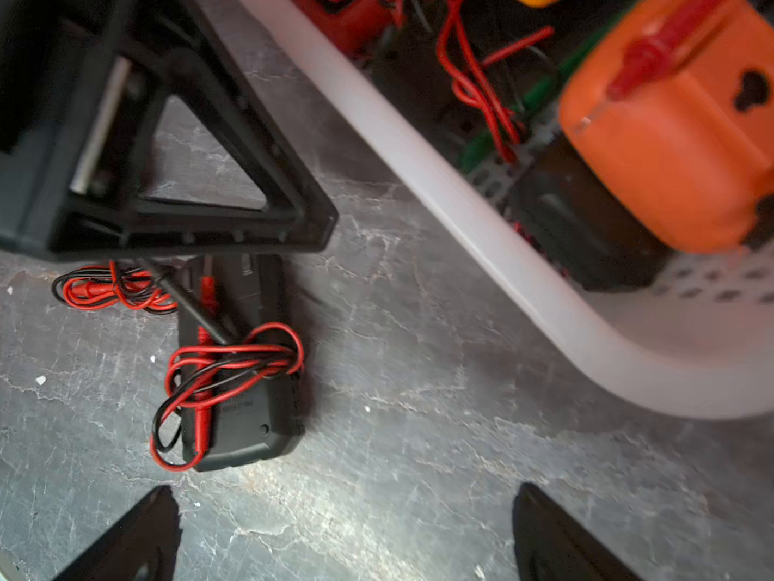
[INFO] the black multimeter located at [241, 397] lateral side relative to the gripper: Left.
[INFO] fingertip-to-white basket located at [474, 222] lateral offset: Right by 4.0 cm.
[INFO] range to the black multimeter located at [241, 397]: 19.4 cm.
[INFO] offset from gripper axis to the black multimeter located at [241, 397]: Left by 5.3 cm / down by 4.2 cm.
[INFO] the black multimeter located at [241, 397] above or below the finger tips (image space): Above.
